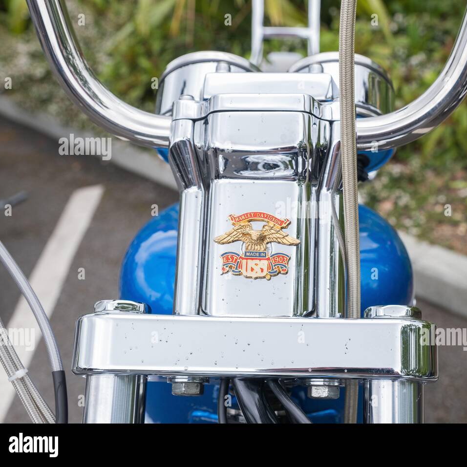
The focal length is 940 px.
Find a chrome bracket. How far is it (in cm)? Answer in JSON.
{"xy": [255, 348], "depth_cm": 61.7}
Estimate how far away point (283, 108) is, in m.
0.698
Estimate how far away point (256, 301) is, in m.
0.672
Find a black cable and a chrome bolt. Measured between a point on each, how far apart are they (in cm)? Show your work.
Black cable: pixel (60, 397), depth ≈ 69.4 cm
Chrome bolt: pixel (393, 312), depth ≈ 64.7 cm
Offset across the image ≈ 25.1 cm
Depth offset = 69.4 - 64.7 = 4.7 cm
Total distance = √(offset across the image² + depth offset²) = √(25.1² + 4.7²) = 25.5 cm
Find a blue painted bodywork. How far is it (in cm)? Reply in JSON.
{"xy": [160, 287], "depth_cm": 86.6}
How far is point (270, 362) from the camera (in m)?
0.614
